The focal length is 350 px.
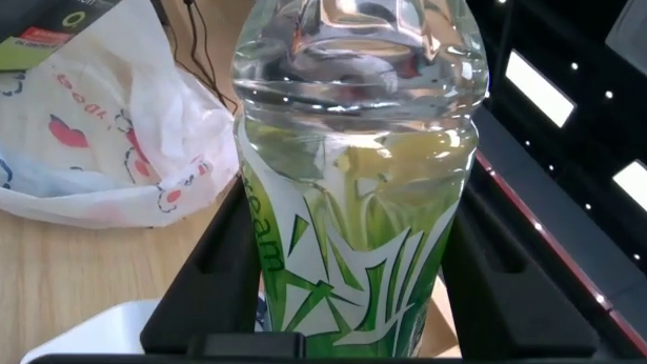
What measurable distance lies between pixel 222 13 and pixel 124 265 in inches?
28.72

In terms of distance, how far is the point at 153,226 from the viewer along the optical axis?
0.252 m

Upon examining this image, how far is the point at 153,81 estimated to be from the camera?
0.335 metres

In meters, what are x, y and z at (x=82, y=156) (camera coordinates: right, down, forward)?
(-0.168, -0.018, 0.237)

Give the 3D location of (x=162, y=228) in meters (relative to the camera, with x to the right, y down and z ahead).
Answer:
(-0.123, 0.036, 0.262)

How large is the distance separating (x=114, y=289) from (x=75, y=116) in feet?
0.456

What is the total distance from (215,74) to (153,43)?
36.8 centimetres

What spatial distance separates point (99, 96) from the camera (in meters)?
0.292

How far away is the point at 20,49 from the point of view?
9.37 inches

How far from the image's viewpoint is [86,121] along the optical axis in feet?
0.856

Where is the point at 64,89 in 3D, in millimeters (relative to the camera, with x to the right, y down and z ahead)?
(-198, -71, 260)

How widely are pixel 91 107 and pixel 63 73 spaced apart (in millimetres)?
33

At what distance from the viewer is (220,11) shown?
30.90 inches

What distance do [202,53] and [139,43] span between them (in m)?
0.406

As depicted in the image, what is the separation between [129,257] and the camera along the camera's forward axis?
8.54 inches

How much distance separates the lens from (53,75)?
259 mm

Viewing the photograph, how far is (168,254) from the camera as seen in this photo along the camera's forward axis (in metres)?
0.246
